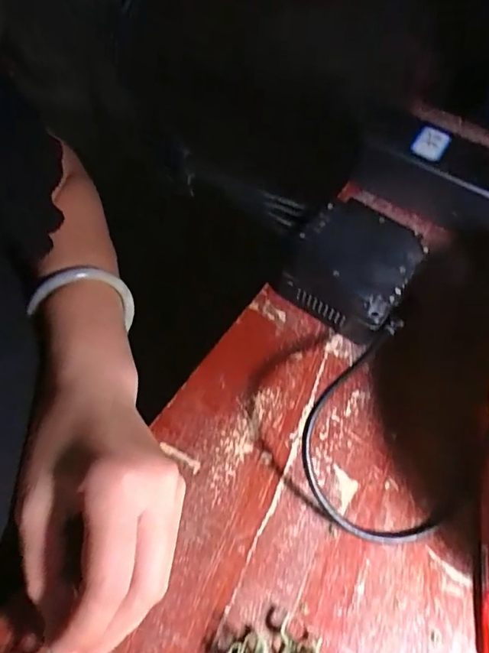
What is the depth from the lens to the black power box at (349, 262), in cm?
34.4
